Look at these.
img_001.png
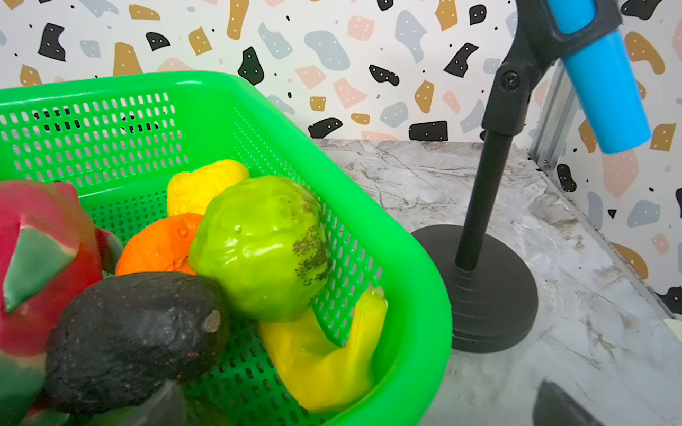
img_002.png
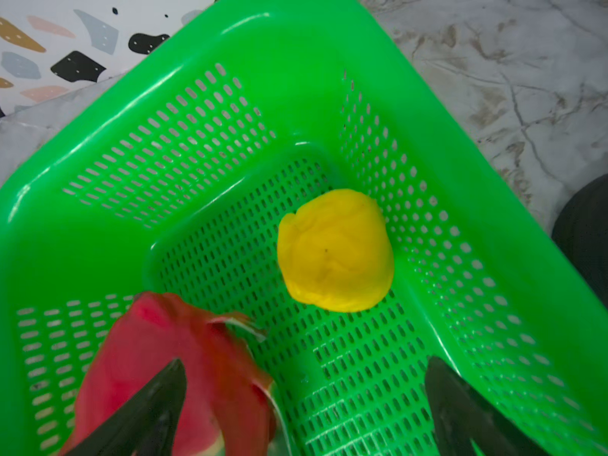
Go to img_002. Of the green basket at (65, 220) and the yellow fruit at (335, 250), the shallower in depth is the yellow fruit.
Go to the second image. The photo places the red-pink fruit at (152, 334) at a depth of 0.129 metres.
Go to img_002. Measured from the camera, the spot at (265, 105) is 0.178 metres away.
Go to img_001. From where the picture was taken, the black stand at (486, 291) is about 0.255 metres away.
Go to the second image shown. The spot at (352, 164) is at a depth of 0.176 metres.
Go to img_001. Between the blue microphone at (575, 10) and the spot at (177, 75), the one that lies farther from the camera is the spot at (177, 75).
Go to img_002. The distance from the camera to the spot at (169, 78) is 0.142 metres.
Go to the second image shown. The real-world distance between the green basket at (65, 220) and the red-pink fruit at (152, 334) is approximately 0.115 metres.
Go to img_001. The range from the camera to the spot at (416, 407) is 0.114 metres.
